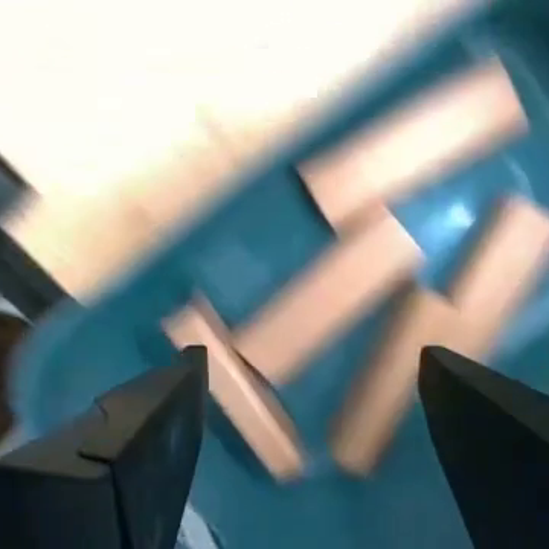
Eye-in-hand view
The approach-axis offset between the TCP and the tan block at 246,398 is 0.058 m.
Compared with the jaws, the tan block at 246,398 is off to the left.
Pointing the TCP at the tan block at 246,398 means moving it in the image down.
